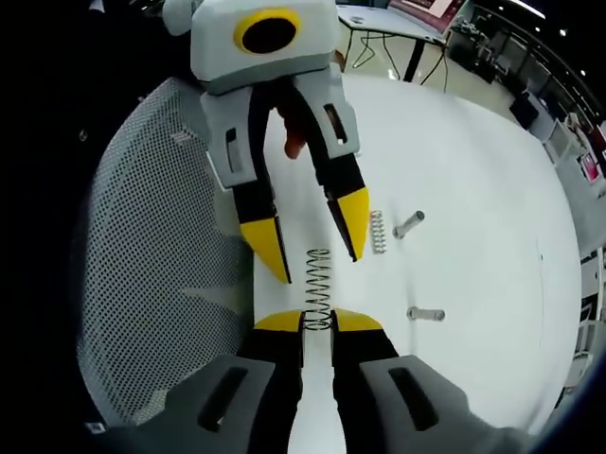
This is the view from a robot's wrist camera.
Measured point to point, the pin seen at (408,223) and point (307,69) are 18 cm apart.
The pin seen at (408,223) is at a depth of 20 cm.
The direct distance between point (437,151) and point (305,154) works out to 24 cm.
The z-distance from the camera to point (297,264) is 22 cm.
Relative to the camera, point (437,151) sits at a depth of 29 cm.
